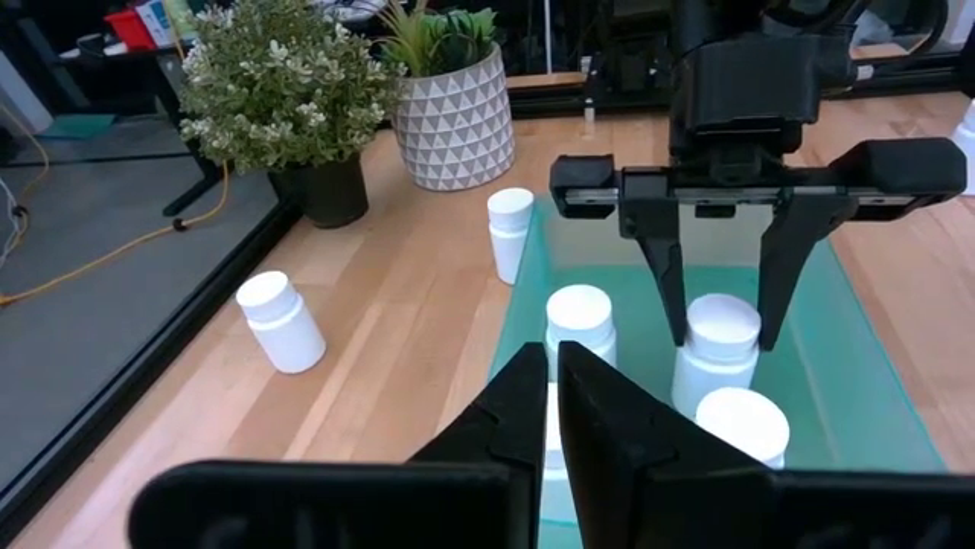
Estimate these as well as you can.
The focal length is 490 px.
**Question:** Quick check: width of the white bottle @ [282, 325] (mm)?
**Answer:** 40 mm

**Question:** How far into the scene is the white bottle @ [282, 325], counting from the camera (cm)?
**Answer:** 34.7 cm

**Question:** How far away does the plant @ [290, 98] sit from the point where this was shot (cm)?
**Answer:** 40.3 cm

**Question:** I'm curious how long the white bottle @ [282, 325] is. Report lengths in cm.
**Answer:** 7.7 cm

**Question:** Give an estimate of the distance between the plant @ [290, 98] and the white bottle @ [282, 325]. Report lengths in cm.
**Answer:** 19.1 cm

